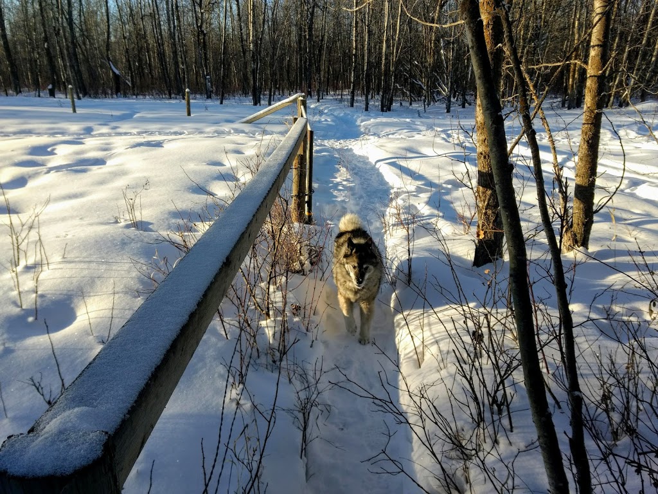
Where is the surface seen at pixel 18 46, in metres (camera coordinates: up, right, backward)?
(21.13, -32.80, -39.00)

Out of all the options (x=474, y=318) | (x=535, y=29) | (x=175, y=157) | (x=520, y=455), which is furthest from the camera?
(x=535, y=29)

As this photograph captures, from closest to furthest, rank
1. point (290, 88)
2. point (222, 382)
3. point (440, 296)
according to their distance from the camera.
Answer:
1. point (222, 382)
2. point (440, 296)
3. point (290, 88)

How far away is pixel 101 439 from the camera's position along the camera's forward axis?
20.9 inches

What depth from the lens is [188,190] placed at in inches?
225

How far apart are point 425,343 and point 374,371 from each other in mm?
494

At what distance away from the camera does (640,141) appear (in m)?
11.6

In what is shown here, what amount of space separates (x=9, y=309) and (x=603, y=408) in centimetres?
373

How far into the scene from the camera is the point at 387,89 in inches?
859

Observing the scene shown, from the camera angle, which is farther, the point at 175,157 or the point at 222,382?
the point at 175,157

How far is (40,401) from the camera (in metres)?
1.87

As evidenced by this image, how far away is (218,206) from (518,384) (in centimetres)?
369

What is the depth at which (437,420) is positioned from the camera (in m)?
2.23

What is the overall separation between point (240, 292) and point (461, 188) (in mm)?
5304

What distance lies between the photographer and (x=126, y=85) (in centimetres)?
3425

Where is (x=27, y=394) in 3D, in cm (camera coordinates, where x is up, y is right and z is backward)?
(-76, -155, -190)

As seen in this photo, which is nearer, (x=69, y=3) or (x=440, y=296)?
(x=440, y=296)

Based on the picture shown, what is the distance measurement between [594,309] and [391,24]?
950 inches

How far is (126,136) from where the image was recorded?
10203mm

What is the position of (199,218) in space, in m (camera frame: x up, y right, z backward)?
(0.36, -1.64, -4.67)

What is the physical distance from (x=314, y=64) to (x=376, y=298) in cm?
3693

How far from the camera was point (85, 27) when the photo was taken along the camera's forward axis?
35.2 metres

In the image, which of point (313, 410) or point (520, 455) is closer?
point (520, 455)
